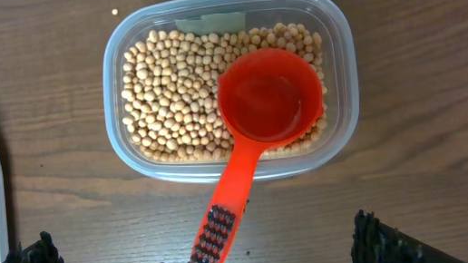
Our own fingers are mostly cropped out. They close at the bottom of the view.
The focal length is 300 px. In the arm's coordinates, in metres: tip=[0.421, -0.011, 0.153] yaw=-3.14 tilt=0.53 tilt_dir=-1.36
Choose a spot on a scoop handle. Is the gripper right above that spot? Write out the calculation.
Scoop handle: pixel (221, 216)
Where the gripper would land: (212, 217)
Gap right in the picture ≈ 0.005 m
Gap up in the picture ≈ 0.001 m
Picture right, in the arm's axes = (cos(yaw), sin(yaw)) = (cos(-3.14), sin(-3.14)) = (-1.000, -0.002)
Picture up, in the arm's axes = (-sin(yaw), cos(yaw)) = (0.002, -1.000)
Move = gap right * picture right + gap up * picture up = 0.005 * (-1.000, -0.002) + 0.001 * (0.002, -1.000) = (-0.005, -0.001) m
Target = tip + move = (0.421, -0.011) + (-0.005, -0.001) = (0.416, -0.012) m
Distance to move = sqrt((-0.005)^2 + (-0.001)^2) = 0.005 m
Lined up (within 0.02 m)? 0.005 < 0.02, so yes
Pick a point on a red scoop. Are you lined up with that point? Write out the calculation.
Red scoop: pixel (258, 121)
Where the gripper would land: (212, 217)
Gap right in the picture ≈ 0.028 m
Gap up in the picture ≈ 0.060 m
Picture right, in the arm's axes = (cos(yaw), sin(yaw)) = (cos(-3.14), sin(-3.14)) = (-1.000, -0.002)
Picture up, in the arm's axes = (-sin(yaw), cos(yaw)) = (0.002, -1.000)
Move = gap right * picture right + gap up * picture up = 0.028 * (-1.000, -0.002) + 0.060 * (0.002, -1.000) = (-0.028, -0.060) m
Target = tip + move = (0.421, -0.011) + (-0.028, -0.060) = (0.393, -0.071) m
Distance to move = sqrt((-0.028)^2 + (-0.060)^2) = 0.066 m
Lined up (within 0.02 m)? 0.066 >= 0.02, so no
